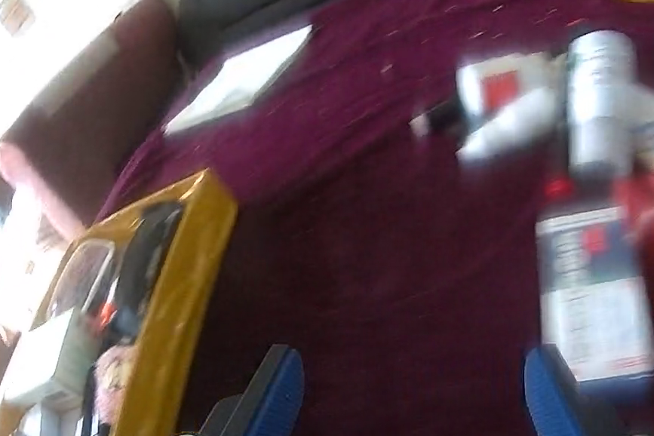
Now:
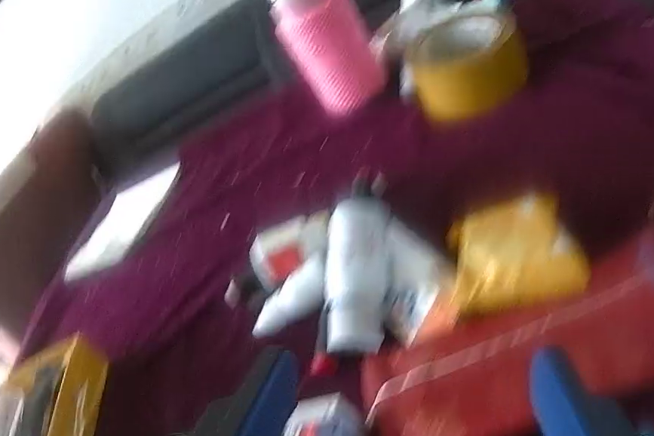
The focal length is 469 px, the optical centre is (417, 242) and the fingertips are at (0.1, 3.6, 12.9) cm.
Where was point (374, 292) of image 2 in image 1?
[625, 119]
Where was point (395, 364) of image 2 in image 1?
out of view
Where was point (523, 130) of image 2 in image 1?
out of view
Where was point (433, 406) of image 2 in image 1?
out of view
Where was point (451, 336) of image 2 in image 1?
out of view
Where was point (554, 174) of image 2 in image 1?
out of view
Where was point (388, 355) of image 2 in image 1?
[643, 179]
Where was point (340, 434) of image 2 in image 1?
[628, 243]
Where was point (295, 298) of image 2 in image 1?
[517, 123]
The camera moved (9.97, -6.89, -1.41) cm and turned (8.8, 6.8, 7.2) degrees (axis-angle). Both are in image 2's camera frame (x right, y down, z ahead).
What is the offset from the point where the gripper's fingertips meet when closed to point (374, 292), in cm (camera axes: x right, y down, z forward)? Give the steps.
Match in image 1: (625, 119)
Lens distortion: too large to triangulate
Depth ≈ 25.2 cm
Right of the camera = (x - centre x) · depth / focal length = (374 - 417) · 25.2 / 469 = -2.3 cm
Down from the camera = (y - centre y) · depth / focal length = (292 - 242) · 25.2 / 469 = 2.7 cm
Offset = (right, down, depth) - fingertips = (-2.3, 2.7, 25.2) - (0.1, 3.6, 12.9) = (-2.4, -0.9, 12.3) cm
Between the fingers? no
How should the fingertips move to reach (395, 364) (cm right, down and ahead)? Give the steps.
Match in image 1: out of view, so can't triangulate
Depth ≈ 22.7 cm
Right of the camera ≈ -1.1 cm
Down from the camera ≈ 6.1 cm
Offset = (right, down, depth) - fingertips = (-1.1, 6.1, 22.7) - (0.1, 3.6, 12.9) = (-1.2, 2.5, 9.8) cm
Between the fingers? no
